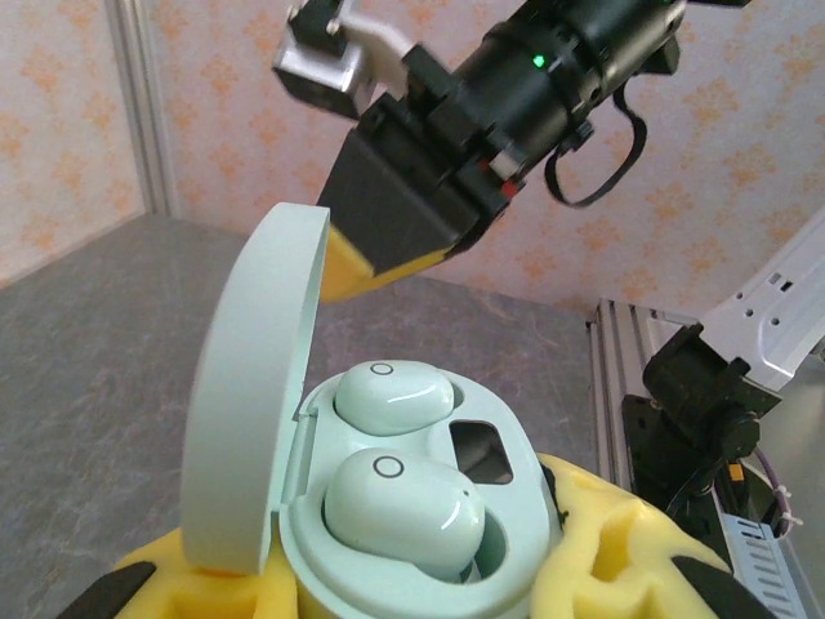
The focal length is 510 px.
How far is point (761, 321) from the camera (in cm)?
36.9
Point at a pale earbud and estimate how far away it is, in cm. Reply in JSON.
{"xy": [400, 506], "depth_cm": 6.1}
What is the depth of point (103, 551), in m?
0.363
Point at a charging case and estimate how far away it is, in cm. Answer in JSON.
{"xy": [264, 450], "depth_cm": 5.4}
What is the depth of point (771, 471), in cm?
48.0
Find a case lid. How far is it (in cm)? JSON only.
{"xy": [248, 390], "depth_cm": 5.4}
